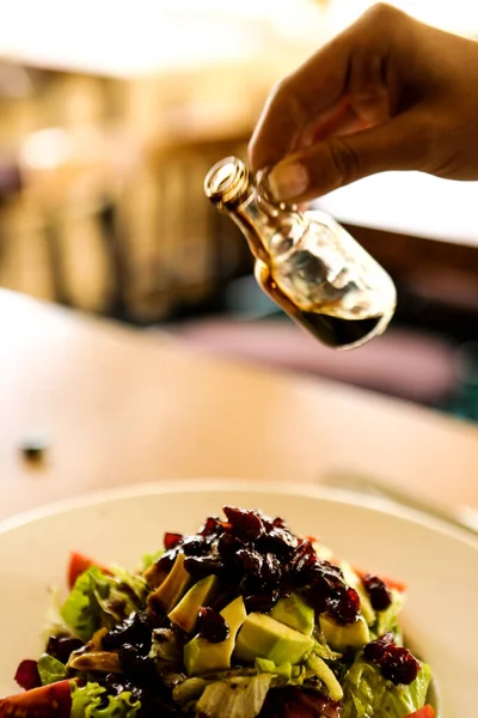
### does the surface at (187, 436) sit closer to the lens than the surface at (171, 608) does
no

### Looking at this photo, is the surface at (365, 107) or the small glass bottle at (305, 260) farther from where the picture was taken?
surface at (365, 107)

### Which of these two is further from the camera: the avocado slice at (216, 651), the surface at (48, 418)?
surface at (48, 418)

